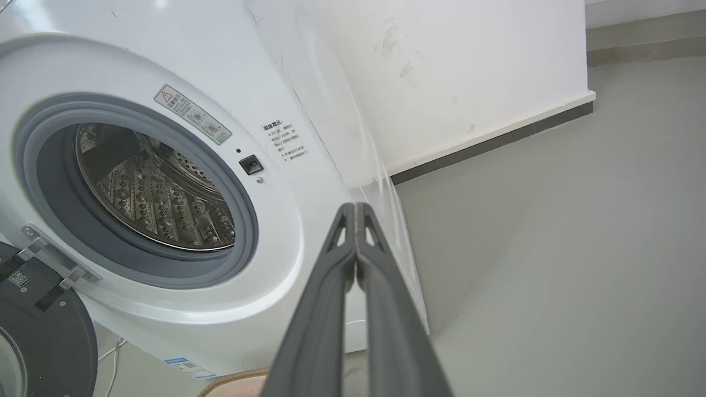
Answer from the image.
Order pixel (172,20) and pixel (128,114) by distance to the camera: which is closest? pixel (172,20)
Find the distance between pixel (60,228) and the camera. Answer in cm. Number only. 41.2
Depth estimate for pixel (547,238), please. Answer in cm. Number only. 60.5
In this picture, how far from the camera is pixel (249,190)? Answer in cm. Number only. 36.4
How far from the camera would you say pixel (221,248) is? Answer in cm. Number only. 54.1
